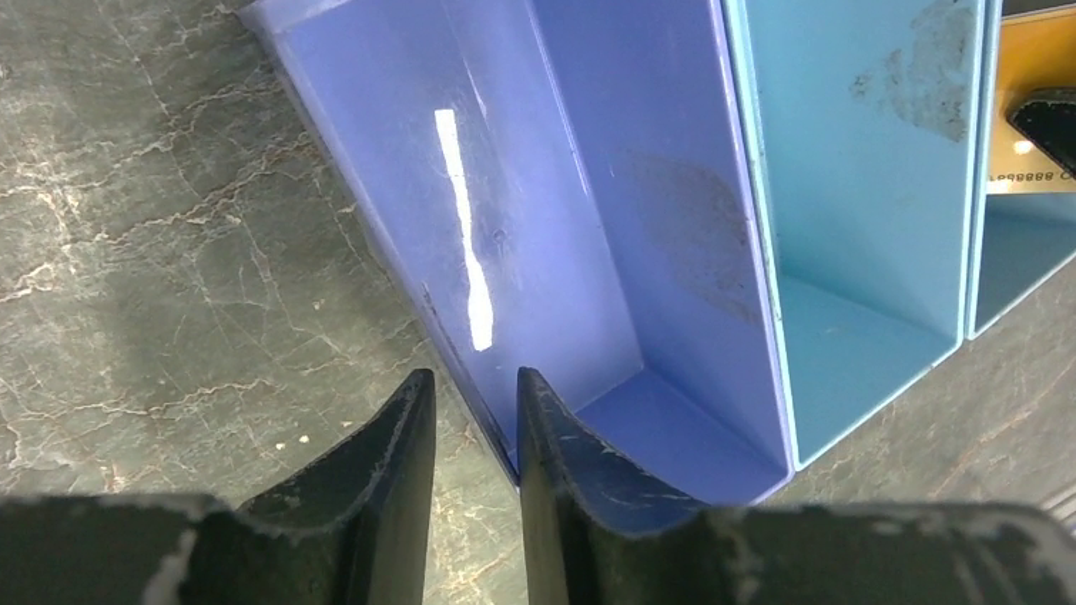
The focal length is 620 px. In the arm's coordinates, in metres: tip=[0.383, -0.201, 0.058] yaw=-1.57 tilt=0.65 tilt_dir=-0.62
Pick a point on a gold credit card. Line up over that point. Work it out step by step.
Gold credit card: pixel (1036, 66)
Going straight down, the gripper lands at: (411, 312)
Error right in the picture ≈ 0.166 m
Error up in the picture ≈ 0.070 m
Picture right, in the arm's axes = (cos(yaw), sin(yaw)) = (cos(-1.57), sin(-1.57)) = (0.001, -1.000)
Picture up, in the arm's axes = (-sin(yaw), cos(yaw)) = (1.000, 0.001)
Move = error right · picture right + error up · picture up = 0.166 · (0.001, -1.000) + 0.070 · (1.000, 0.001) = (0.070, -0.166) m
Goal = tip + move = (0.383, -0.201) + (0.070, -0.166) = (0.453, -0.367) m
Distance to move = √(0.070² + (-0.166)²) = 0.180 m
Lined up before moving (within 0.02 m)? 0.180 ≥ 0.02, so no
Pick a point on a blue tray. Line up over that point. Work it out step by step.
Blue tray: pixel (864, 49)
Going straight down, the gripper lands at: (411, 312)
Error right in the picture ≈ 0.117 m
Error up in the picture ≈ 0.075 m
Picture right, in the arm's axes = (cos(yaw), sin(yaw)) = (cos(-1.57), sin(-1.57)) = (0.001, -1.000)
Picture up, in the arm's axes = (-sin(yaw), cos(yaw)) = (1.000, 0.001)
Move = error right · picture right + error up · picture up = 0.117 · (0.001, -1.000) + 0.075 · (1.000, 0.001) = (0.075, -0.117) m
Goal = tip + move = (0.383, -0.201) + (0.075, -0.117) = (0.458, -0.318) m
Distance to move = √(0.075² + (-0.117)²) = 0.139 m
Lined up before moving (within 0.02 m)? 0.139 ≥ 0.02, so no
